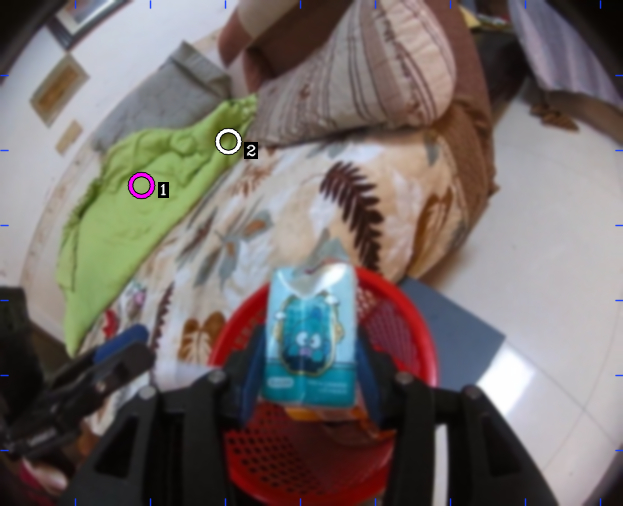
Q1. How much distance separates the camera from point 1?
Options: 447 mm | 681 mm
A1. 681 mm

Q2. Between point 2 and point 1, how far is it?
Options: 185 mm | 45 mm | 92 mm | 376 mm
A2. 376 mm

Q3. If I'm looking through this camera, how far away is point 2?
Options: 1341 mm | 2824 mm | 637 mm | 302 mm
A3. 637 mm

